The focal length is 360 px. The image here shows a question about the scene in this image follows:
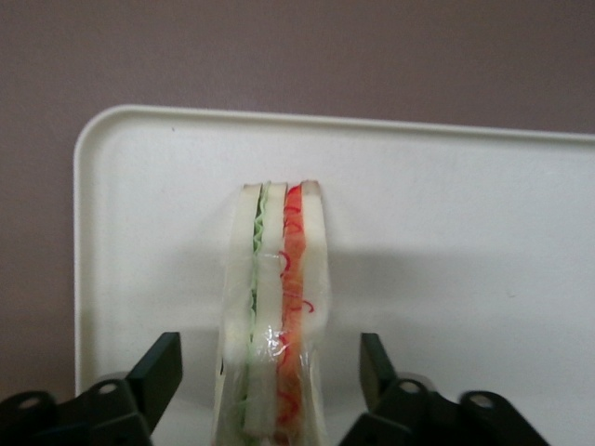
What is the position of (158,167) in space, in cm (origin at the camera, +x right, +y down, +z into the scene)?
(-8.7, -3.7, 22.2)

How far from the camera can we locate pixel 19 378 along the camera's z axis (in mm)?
230

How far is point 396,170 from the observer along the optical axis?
0.758ft

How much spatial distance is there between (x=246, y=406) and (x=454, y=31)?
243 millimetres

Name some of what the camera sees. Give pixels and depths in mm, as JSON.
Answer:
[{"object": "cream tray", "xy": [465, 224], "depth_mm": 237}, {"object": "sandwich", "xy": [280, 297], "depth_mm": 166}]

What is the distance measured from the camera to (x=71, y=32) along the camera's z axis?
214 millimetres

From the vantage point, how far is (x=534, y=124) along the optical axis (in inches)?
9.22

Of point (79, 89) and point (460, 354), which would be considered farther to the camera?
point (460, 354)

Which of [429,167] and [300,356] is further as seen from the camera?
[429,167]

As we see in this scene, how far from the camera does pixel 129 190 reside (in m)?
0.22

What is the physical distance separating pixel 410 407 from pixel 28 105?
259mm

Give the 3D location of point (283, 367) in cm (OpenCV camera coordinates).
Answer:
(-0.7, 5.6, 14.6)

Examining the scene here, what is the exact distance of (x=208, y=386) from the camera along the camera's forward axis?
23.5 centimetres

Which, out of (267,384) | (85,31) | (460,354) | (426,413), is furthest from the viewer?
(460,354)

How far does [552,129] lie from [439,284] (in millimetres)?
126

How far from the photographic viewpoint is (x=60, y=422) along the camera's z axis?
101 millimetres

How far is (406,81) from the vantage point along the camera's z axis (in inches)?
8.95

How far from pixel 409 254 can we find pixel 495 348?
0.299 feet
